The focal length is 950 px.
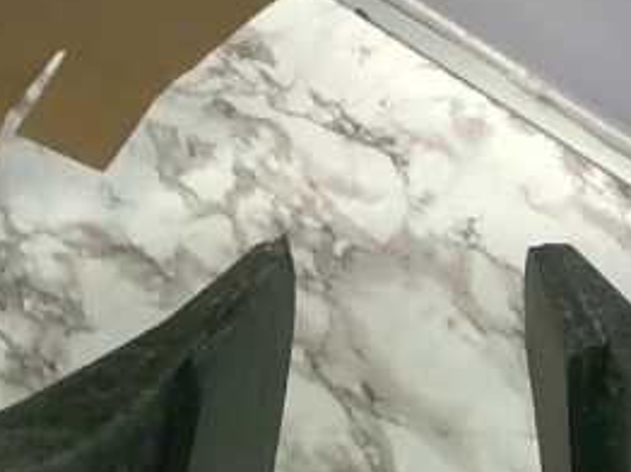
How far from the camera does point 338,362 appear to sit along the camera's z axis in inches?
22.07

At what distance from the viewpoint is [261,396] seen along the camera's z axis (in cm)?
12.0

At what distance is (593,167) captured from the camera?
58.0 centimetres

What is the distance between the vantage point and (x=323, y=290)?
589 millimetres

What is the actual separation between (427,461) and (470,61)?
0.938 feet

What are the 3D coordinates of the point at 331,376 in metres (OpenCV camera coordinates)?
(0.011, 0.079, 0.558)

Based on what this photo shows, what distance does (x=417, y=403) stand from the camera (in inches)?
21.01

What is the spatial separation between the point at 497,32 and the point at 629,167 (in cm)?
14.3

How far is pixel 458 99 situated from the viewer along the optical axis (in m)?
0.64

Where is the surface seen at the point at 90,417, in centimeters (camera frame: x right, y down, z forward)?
(-1.9, 1.5, 8.5)

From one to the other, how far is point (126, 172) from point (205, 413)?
60.5 centimetres

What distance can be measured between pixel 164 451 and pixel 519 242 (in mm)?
508

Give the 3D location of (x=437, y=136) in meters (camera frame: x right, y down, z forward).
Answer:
(0.082, -0.067, 0.627)

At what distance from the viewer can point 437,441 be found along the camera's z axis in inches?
20.44

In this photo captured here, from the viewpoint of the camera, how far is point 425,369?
0.54 meters

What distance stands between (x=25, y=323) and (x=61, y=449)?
583 millimetres

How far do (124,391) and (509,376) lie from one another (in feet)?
1.50

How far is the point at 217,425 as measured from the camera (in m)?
0.10
